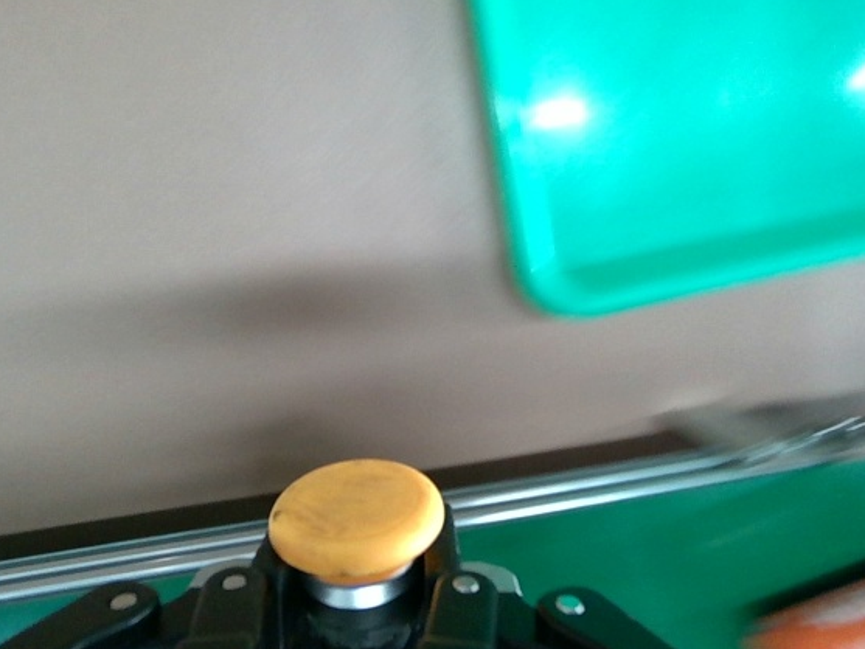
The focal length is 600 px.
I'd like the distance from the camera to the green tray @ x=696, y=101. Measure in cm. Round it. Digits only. 28
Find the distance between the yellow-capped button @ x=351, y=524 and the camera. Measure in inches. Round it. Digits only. 5
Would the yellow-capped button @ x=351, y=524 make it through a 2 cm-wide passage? no
